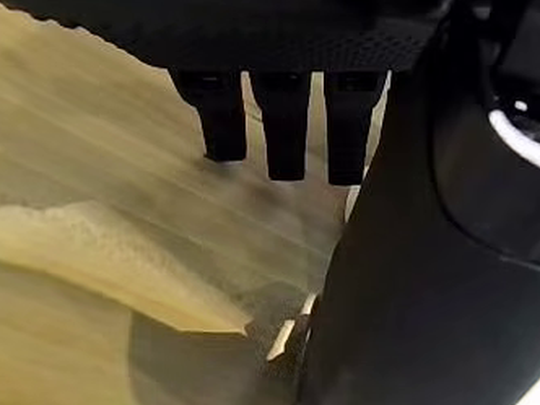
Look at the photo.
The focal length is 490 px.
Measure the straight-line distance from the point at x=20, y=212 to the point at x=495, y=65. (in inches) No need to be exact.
Roughly 5 inches

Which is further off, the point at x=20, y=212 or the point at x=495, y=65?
The point at x=20, y=212

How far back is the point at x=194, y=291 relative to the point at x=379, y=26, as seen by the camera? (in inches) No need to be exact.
Roughly 3 inches

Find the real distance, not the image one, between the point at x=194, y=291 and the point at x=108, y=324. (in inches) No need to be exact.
Roughly 1 inch

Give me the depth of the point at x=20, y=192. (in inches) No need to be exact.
Roughly 5 inches

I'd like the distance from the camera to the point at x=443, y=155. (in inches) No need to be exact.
Roughly 2 inches

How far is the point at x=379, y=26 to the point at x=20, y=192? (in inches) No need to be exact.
Roughly 4 inches

